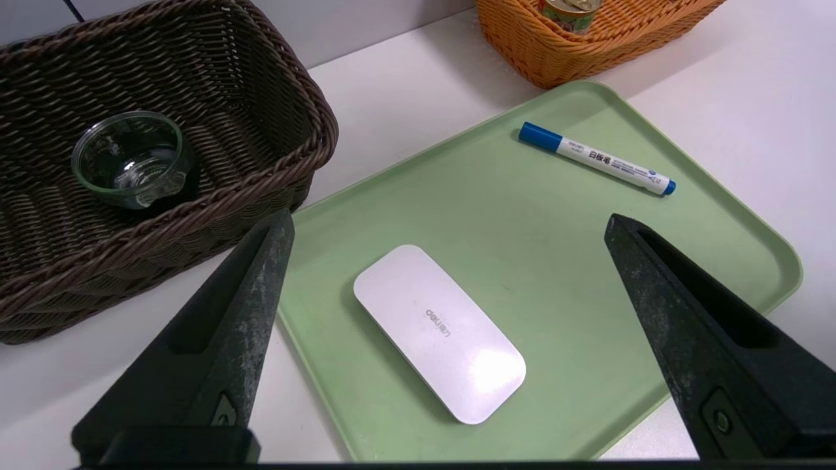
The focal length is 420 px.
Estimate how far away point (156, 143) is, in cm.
34.6
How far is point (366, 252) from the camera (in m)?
0.342
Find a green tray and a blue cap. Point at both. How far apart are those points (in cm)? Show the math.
Green tray: pixel (498, 204), depth ≈ 36.7 cm
Blue cap: pixel (535, 136), depth ≈ 38.9 cm
Gap across the image ≈ 7.6 cm
Depth gap = 38.9 - 36.7 = 2.2 cm
Straight-line distance = sqrt(gap across the image^2 + depth gap^2) = sqrt(7.6^2 + 2.2^2) = 7.9 cm
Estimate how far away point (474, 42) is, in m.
0.473
